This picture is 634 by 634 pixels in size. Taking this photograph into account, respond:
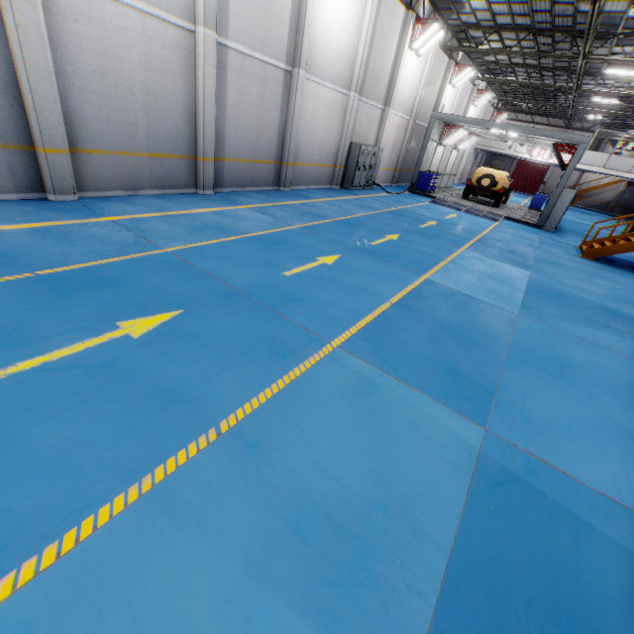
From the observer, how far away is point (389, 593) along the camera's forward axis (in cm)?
209

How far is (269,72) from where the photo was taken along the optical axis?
10.6 metres

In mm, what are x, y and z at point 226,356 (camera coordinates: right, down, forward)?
(-1084, 468, 3791)

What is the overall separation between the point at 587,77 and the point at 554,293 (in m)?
26.5

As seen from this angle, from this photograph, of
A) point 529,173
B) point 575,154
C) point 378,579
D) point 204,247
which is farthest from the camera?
point 529,173

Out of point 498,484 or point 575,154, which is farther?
point 575,154

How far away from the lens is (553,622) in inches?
83.4

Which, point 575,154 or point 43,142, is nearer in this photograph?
point 43,142

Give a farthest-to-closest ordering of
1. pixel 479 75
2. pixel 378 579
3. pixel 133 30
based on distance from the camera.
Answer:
pixel 479 75 → pixel 133 30 → pixel 378 579

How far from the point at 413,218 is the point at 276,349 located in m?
11.4

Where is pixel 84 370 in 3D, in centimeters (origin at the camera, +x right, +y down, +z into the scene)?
(-235, 55, 320)

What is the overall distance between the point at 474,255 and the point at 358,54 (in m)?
10.5

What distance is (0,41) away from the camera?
18.9 ft

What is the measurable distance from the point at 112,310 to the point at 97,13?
7010 millimetres

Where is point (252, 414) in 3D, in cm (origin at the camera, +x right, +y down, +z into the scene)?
(-64, 96, 312)

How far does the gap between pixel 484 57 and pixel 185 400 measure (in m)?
32.1

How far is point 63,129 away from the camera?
22.4 feet

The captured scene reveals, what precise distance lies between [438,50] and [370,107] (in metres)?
8.01

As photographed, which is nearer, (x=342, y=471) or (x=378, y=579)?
(x=378, y=579)

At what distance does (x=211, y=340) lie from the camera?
3.99 metres

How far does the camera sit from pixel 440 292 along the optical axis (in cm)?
679

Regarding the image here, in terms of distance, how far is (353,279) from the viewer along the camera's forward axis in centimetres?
651

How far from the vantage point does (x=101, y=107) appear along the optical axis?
7352 millimetres
